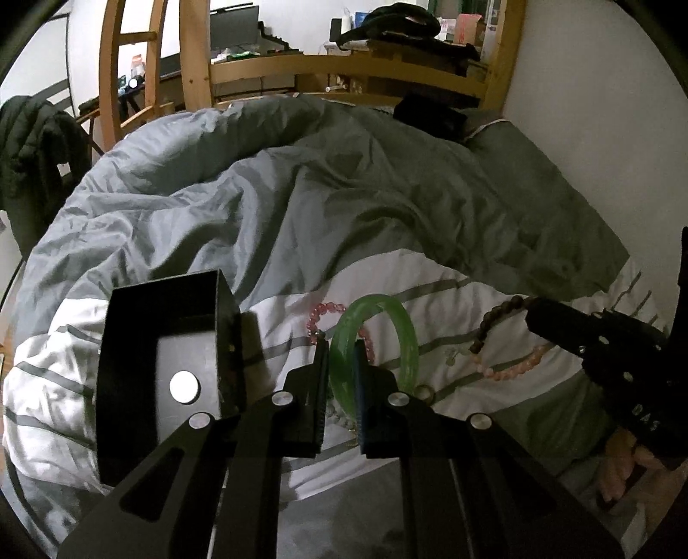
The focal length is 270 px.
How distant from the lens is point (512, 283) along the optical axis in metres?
0.281

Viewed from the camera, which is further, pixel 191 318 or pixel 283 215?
pixel 283 215

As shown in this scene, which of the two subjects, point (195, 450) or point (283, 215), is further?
point (283, 215)

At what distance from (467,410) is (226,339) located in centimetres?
20.6

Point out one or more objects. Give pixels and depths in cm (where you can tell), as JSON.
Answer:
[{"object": "green bangle", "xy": [406, 331]}, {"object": "wall", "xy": [602, 108]}, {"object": "crumpled grey duvet", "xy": [344, 194], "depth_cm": 30.7}, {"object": "small gold ring", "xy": [424, 392]}, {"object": "pale pink bead bracelet", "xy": [516, 368]}, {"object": "dark brown bead bracelet", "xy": [492, 318]}]

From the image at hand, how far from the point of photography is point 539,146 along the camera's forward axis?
2.139 feet

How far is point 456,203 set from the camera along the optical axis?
13.61 inches

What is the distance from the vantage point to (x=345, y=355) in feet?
0.370

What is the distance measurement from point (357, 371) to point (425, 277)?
0.146 m

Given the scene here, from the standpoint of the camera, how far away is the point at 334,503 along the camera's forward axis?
0.432ft

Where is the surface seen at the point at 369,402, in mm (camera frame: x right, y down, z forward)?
(9, 38, 80)

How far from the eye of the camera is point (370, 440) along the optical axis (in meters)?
0.066

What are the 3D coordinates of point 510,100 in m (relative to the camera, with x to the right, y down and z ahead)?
(0.669, -0.739, 0.696)

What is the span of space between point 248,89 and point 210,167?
1731mm

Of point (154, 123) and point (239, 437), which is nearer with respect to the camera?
point (239, 437)

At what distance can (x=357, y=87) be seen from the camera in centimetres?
87.2

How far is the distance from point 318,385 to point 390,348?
14.5 centimetres

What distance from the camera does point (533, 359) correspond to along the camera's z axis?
0.375 feet
